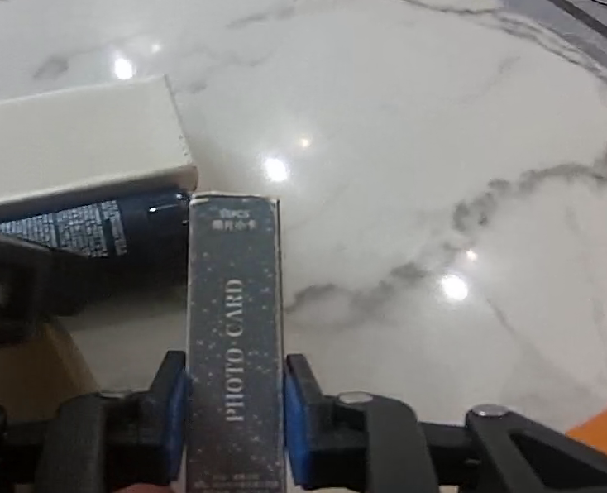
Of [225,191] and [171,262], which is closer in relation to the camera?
[171,262]

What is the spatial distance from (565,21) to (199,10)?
112.8 cm

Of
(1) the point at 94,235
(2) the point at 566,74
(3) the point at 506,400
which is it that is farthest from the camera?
(2) the point at 566,74

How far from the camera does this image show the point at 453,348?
10.39 inches

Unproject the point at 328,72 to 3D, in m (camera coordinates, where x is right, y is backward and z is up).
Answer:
(0.015, -0.342, 0.098)

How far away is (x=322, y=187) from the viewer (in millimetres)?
296

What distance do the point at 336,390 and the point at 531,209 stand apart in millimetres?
152

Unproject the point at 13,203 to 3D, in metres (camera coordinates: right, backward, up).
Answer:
(-0.113, -0.225, 0.017)

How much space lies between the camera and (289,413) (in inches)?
4.68

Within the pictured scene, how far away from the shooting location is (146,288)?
23.9cm

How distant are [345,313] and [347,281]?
15 millimetres

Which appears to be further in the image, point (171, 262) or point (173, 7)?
point (173, 7)

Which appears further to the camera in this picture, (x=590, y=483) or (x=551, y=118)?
(x=551, y=118)

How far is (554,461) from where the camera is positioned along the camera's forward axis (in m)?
0.079

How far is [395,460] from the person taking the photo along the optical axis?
0.261ft

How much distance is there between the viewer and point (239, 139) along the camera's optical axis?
0.303 metres

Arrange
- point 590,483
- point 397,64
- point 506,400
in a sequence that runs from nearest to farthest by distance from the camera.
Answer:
point 590,483, point 506,400, point 397,64

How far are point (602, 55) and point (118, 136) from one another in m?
1.225

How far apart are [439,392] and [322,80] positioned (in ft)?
0.595

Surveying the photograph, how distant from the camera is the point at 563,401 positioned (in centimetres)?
26.1

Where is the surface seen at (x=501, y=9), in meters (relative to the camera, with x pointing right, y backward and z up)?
(0.151, -0.422, 0.173)

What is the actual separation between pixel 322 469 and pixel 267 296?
5.2cm

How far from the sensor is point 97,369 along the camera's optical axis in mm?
227
